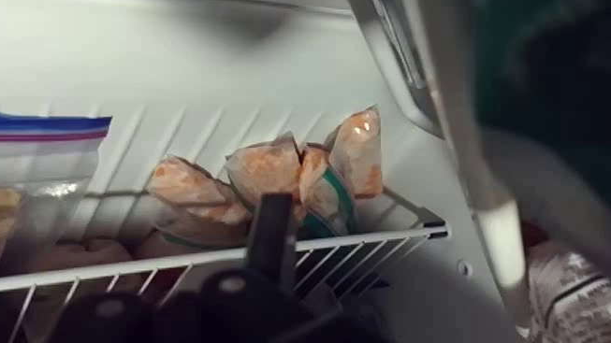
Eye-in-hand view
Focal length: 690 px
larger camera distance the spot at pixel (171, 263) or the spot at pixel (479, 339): the spot at pixel (479, 339)
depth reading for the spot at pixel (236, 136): 23 inches
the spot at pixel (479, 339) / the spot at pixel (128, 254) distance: 14 inches
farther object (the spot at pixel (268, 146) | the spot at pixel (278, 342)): the spot at pixel (268, 146)
